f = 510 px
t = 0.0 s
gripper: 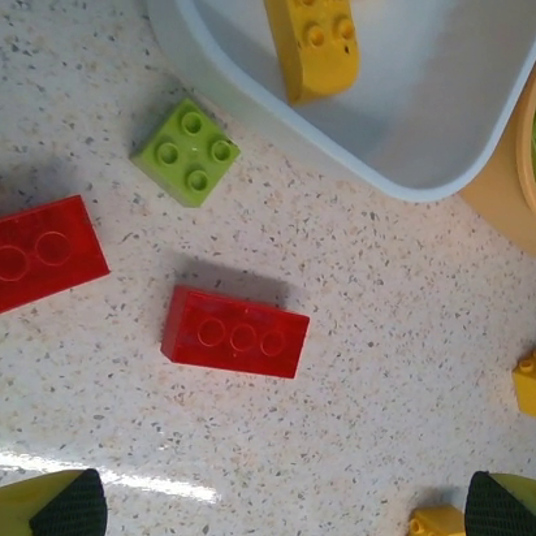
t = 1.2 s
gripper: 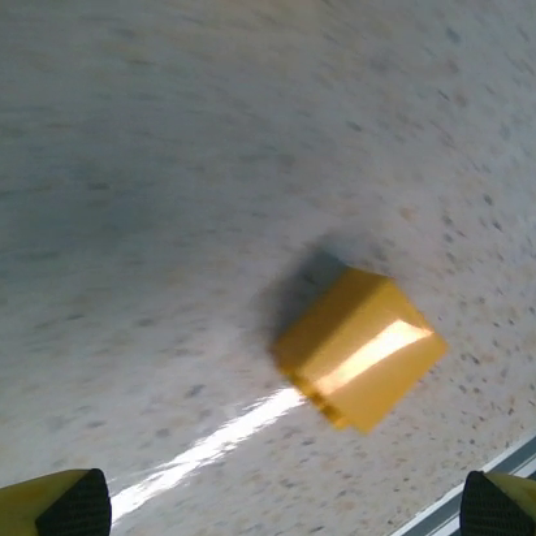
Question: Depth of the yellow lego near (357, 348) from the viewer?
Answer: 0.148 m

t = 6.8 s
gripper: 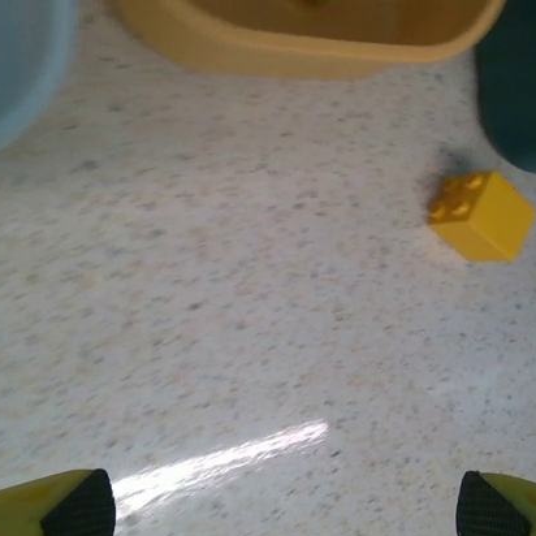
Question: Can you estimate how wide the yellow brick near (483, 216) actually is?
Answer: 0.055 m

